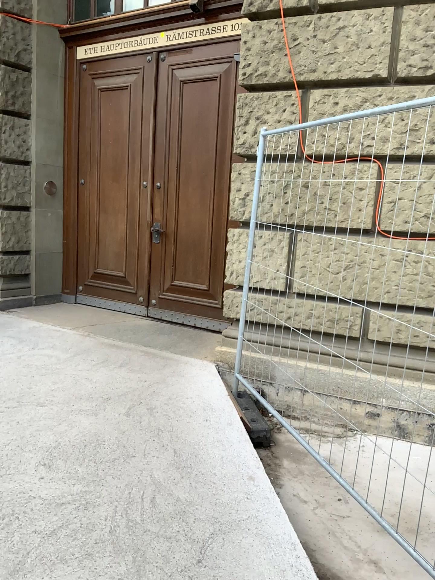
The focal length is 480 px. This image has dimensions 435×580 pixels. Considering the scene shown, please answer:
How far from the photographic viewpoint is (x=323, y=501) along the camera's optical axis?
8.70ft

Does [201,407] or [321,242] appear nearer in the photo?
[201,407]

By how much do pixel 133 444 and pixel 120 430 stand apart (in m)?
0.18

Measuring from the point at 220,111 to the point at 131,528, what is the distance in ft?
12.4

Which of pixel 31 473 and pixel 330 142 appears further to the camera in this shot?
pixel 330 142

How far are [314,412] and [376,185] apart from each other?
1.72m

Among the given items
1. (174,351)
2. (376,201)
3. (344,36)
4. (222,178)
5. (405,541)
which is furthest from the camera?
(222,178)

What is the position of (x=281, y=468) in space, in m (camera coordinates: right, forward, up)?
(0.38, 2.98, -1.11)

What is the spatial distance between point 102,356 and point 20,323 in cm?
127

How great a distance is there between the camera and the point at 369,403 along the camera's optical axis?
3514mm

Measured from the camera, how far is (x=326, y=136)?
3391mm

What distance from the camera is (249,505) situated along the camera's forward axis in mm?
2225

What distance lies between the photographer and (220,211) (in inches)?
187

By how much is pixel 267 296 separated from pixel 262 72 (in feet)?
5.50

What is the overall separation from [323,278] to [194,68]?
271 cm

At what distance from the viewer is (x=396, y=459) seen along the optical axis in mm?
3145

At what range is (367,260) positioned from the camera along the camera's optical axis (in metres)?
3.38

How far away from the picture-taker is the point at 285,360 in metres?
3.75

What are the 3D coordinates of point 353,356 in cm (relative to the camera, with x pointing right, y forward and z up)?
(99, 356, -50)

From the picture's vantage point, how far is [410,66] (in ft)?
10.6

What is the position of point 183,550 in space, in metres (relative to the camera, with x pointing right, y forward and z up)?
(-0.14, 1.93, -1.05)

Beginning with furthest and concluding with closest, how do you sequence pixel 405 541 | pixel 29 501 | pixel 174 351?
1. pixel 174 351
2. pixel 405 541
3. pixel 29 501

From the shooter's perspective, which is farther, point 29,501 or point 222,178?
point 222,178
